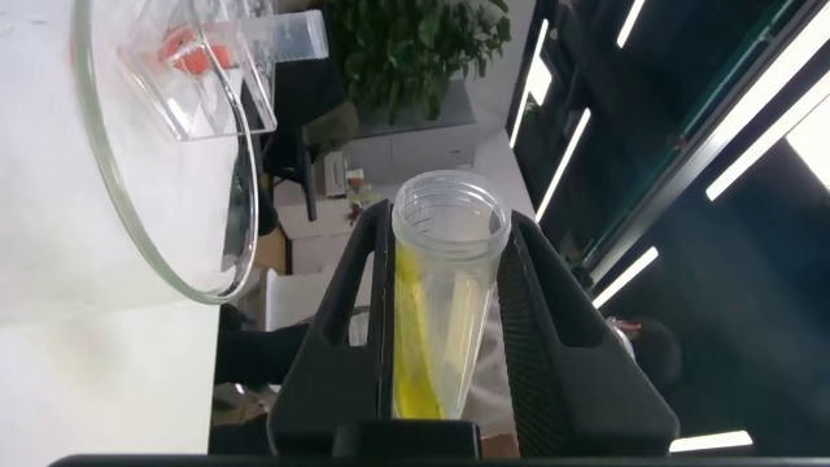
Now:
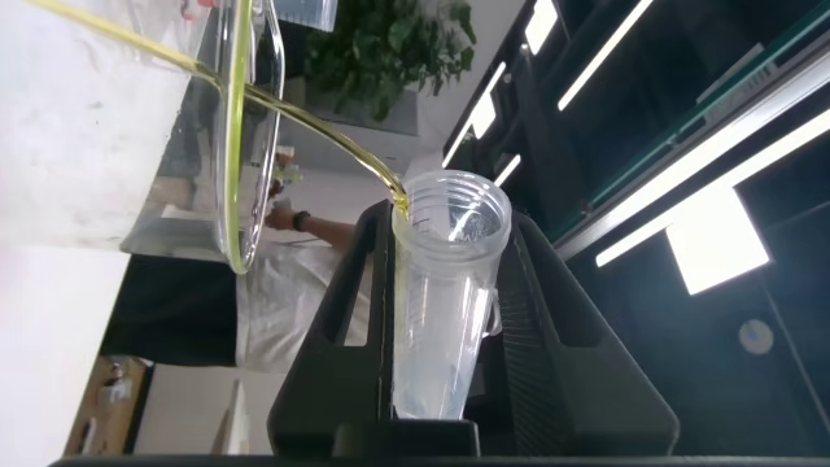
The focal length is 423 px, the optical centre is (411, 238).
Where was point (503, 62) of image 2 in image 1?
[545, 19]
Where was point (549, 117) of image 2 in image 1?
[610, 59]
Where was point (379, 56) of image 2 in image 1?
[416, 57]
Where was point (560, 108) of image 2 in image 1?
[620, 44]
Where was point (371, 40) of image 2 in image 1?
[404, 45]
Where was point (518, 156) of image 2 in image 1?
[587, 110]
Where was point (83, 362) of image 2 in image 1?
[202, 402]
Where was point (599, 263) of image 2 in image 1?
[711, 197]
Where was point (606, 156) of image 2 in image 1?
[687, 78]
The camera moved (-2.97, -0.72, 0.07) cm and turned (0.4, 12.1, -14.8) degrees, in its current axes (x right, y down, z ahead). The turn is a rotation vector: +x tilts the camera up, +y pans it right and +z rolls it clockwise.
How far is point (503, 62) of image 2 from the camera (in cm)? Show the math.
In image 1: (545, 19)
Lens distortion: small
Corrected for the turn = (545, 19) rotated by (-0.4, -12.1, 14.8) degrees = (500, 62)
Disparity in x = 500 − 503 = -3 px, too small to triangulate
Estimated depth ≈ 421.2 cm
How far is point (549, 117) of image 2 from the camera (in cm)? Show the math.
In image 1: (610, 59)
Lens distortion: small
Corrected for the turn = (610, 59) rotated by (-0.4, -12.1, 14.8) degrees = (544, 118)
Disparity in x = 544 − 549 = -5 px, too small to triangulate
Estimated depth ≈ 420.4 cm
